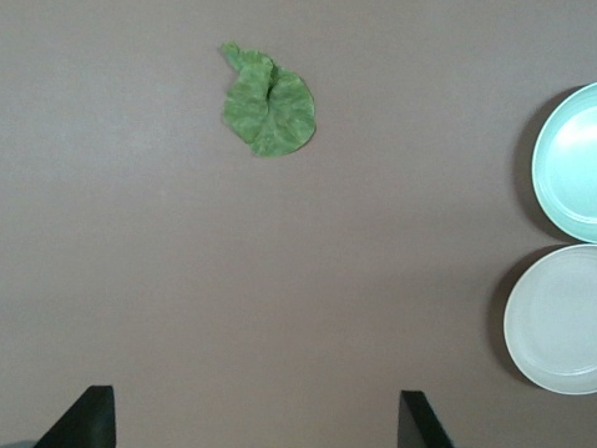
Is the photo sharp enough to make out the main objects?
Yes, it's a little soft and grainy, but the main objects are clear.
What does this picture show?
A crinkled green leaf lies on a plain brownish-grey surface, with two round dishes at the right edge and dark gripper fingers at the bottom.
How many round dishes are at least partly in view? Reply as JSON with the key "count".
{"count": 2}
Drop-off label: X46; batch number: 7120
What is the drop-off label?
It's X46.
What's the depth of the lettuce @ (x=268, y=105) in this frame?
approximately 59.2cm
How far away does the point at (x=566, y=411) sit from the point where this was shot?
approximately 65.4cm
What distance is the point at (x=221, y=164) from the camera at?
approximately 60.6cm
